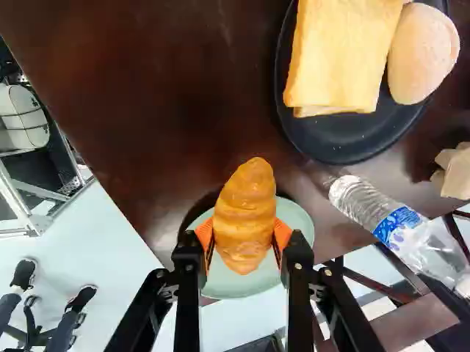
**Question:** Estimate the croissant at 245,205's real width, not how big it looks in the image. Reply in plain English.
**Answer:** A gripper closing on the croissant at 245,205 needs an opening of about 2.2 in.

